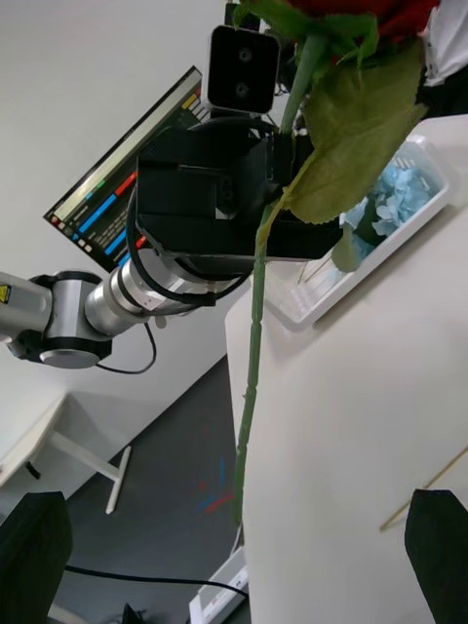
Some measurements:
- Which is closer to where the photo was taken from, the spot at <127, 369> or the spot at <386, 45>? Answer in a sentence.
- Checking the spot at <127, 369> against the spot at <386, 45>, the one with less depth is the spot at <386, 45>.
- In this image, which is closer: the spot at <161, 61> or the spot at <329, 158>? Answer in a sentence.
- Between the spot at <161, 61> and the spot at <329, 158>, the one closer to the camera is the spot at <329, 158>.
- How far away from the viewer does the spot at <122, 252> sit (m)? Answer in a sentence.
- The spot at <122, 252> appears at a camera distance of 1.89 m.
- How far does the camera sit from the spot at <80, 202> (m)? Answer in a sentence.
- Measured from the camera, the spot at <80, 202> is 1.83 m away.
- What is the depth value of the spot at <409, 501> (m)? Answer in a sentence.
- Measured from the camera, the spot at <409, 501> is 0.36 m away.
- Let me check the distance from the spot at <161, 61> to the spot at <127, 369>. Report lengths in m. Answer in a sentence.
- The segment joining the spot at <161, 61> and the spot at <127, 369> has a length of 1.95 m.
